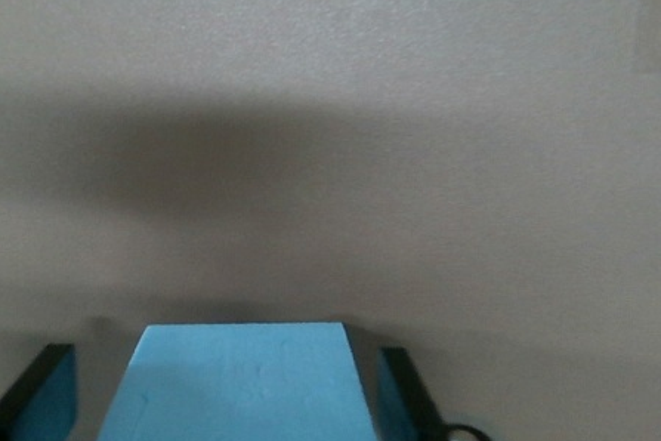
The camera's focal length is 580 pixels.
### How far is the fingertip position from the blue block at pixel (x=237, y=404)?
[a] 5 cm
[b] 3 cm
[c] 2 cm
b

